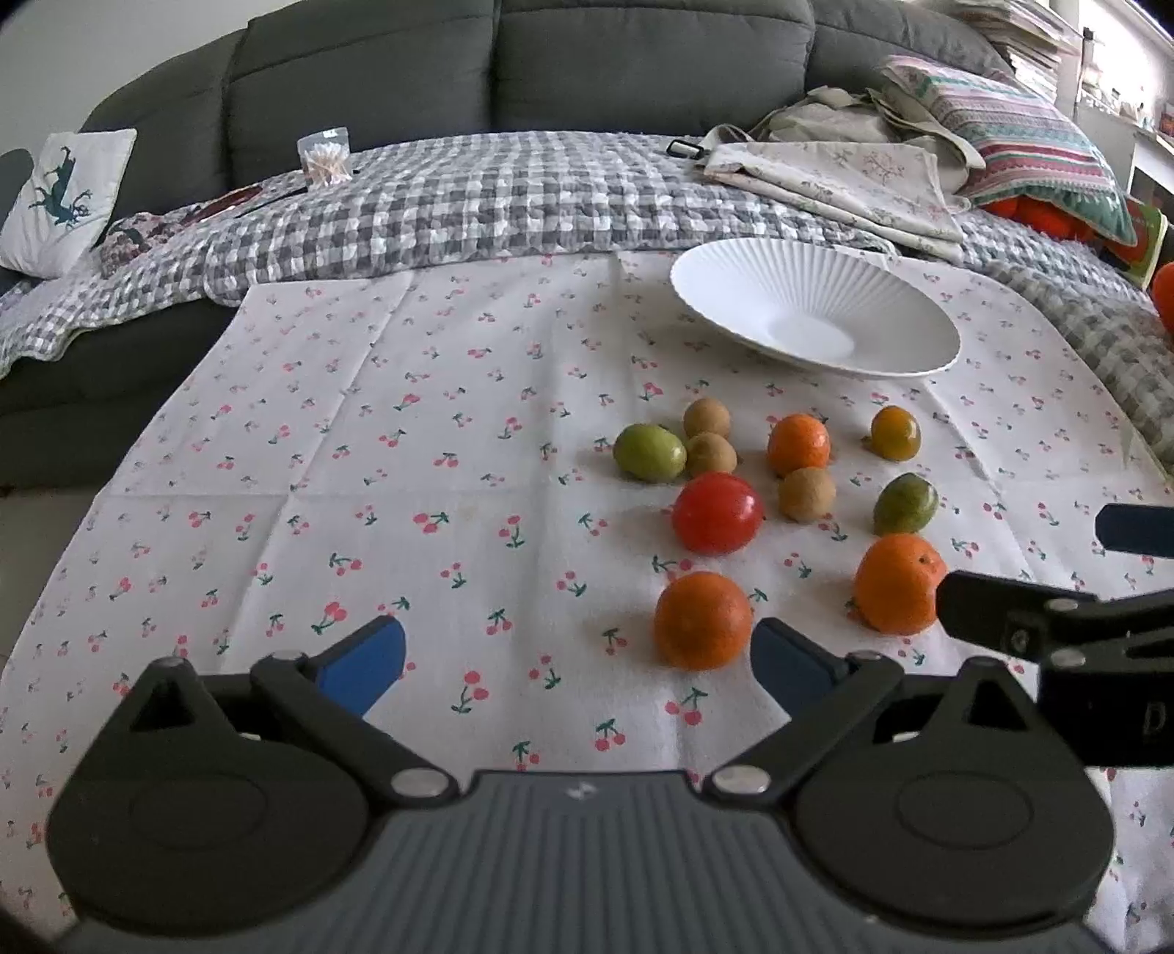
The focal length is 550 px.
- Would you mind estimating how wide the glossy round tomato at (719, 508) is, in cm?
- 3.6 centimeters
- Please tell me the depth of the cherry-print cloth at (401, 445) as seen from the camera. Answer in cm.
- 29.7 centimeters
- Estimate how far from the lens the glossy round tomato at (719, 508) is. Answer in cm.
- 22.0 centimeters
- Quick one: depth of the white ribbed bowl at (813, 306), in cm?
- 38.1 centimeters
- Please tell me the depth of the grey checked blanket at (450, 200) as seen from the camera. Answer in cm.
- 46.9 centimeters
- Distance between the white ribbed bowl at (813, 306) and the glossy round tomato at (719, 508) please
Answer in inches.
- 10.0 inches
